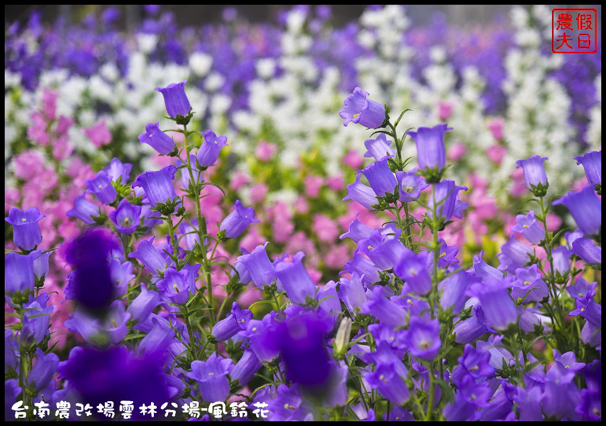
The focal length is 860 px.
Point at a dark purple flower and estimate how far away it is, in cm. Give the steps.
Position in the image: (115, 377)
Edge pixels: (58, 367), (167, 386)
Size in the image = √((167 − 58)² + (386 − 367)²) = 111 px
Real size ≈ 5.5 cm
Depth = focal length × real size ÷ size in the image = 860 × 5.5 ÷ 111 = 42.6 cm
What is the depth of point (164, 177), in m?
0.50
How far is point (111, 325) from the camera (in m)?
0.45
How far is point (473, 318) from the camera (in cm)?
45.9
